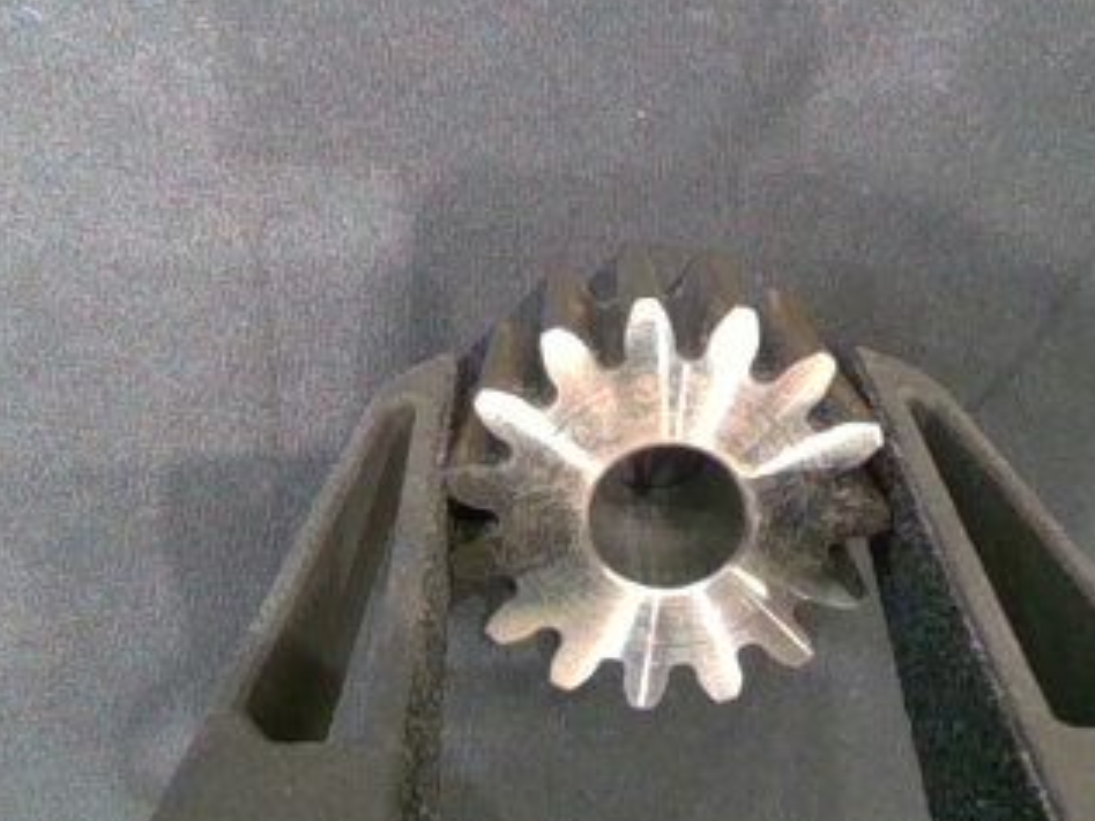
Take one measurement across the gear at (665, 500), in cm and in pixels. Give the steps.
Real size ~ 3.7 cm
Endpoints: (452, 472), (840, 523)
Size in pixels = sqrt((840 - 452)**2 + (523 - 472)**2) = 391 px
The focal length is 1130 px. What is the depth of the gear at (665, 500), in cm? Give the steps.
Depth = focal length * real size / size in pixels = 1130 * 3.7 / 391 = 10.7 cm
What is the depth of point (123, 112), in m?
0.115
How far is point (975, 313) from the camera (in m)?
0.122
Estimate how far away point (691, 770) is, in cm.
14.8
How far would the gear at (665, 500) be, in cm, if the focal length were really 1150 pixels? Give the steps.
Depth = focal length * real size / size in pixels = 1150 * 3.7 / 391 = 10.9 cm
